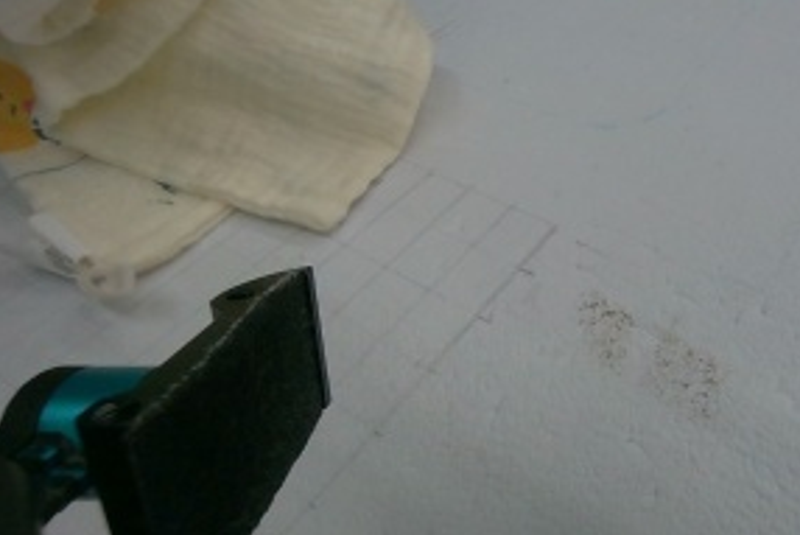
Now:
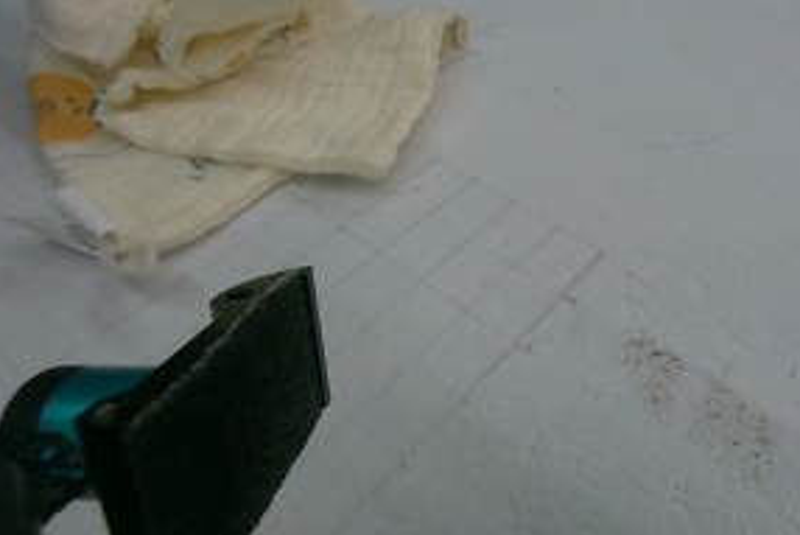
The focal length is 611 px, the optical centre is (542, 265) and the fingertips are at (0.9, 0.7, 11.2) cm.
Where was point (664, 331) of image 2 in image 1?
[615, 293]
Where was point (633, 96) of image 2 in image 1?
[581, 81]
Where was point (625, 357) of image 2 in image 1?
[579, 318]
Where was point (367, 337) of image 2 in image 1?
[338, 321]
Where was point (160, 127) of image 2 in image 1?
[117, 141]
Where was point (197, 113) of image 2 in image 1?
[153, 126]
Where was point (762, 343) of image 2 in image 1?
[707, 295]
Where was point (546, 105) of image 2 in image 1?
[499, 96]
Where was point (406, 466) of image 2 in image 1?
[380, 432]
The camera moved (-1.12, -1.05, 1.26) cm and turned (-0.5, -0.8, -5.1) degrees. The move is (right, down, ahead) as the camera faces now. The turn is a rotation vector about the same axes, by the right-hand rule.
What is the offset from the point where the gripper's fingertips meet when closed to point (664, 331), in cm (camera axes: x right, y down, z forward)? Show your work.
Same point in image 1: (615, 293)
Lens distortion: small
Corrected for the turn = (615, 293) rotated by (0.5, 0.8, 5.1) degrees = (621, 294)
Parallax in x = 621 - 664 = -43 px
Pixels from centre = 621 - 542 = 79 px
Depth = (focal length × move right - pixels from centre × move ahead) / parallax = (611 × (-1.12) - 79 × 1.26) / (-43) = (-684.32 - 99.54) / (-43) = -783.86 / (-43) = 18.2 cm
Right of the camera = (x - centre x) × depth / focal length = (664 - 542) × 18.2 / 611 = 3.6 cm
Down from the camera = (y - centre y) × depth / focal length = (331 - 265) × 18.2 / 611 = 2.0 cm
Offset = (right, down, depth) - fingertips = (3.6, 2.0, 18.2) - (0.9, 0.7, 11.2) = (2.7, 1.3, 7.0) cm
Between the fingers? no
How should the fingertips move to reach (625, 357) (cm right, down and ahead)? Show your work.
Same point in image 1: (579, 318)
Lens distortion: small
Corrected for the turn = (579, 318) rotated by (0.5, 0.8, 5.1) degrees = (583, 316)
Parallax in x = 583 - 625 = -42 px
Pixels from centre = 583 - 542 = 41 px
Depth = (focal length × move right - pixels from centre × move ahead) / parallax = (611 × (-1.12) - 41 × 1.26) / (-42) = (-684.32 - 51.66) / (-42) = -735.98 / (-42) = 17.5 cm
Right of the camera = (x - centre x) × depth / focal length = (625 - 542) × 17.5 / 611 = 2.4 cm
Down from the camera = (y - centre y) × depth / focal length = (357 - 265) × 17.5 / 611 = 2.6 cm
Offset = (right, down, depth) - fingertips = (2.4, 2.6, 17.5) - (0.9, 0.7, 11.2) = (1.5, 1.9, 6.3) cm
Between the fingers? no
